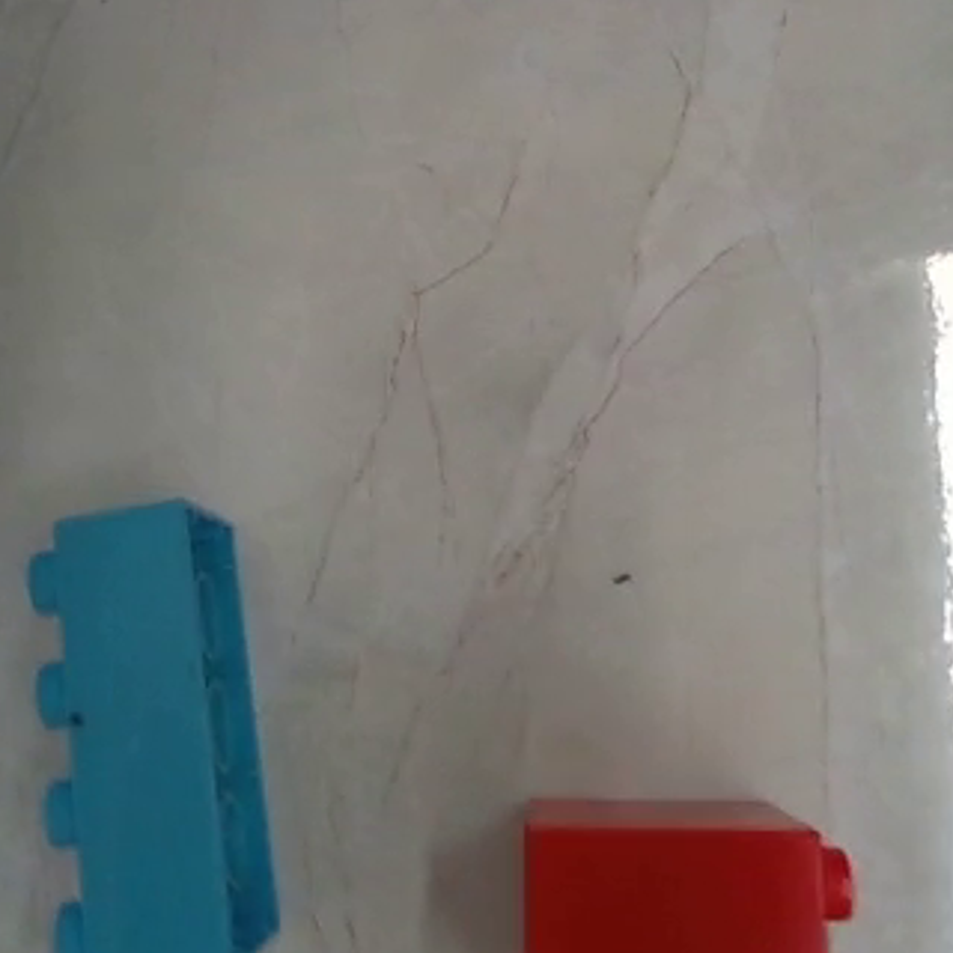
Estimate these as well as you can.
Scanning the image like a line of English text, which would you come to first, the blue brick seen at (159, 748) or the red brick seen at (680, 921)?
The blue brick

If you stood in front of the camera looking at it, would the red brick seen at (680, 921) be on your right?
No

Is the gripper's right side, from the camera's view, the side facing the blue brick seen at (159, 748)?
No

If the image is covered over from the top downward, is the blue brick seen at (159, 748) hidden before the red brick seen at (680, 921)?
Yes

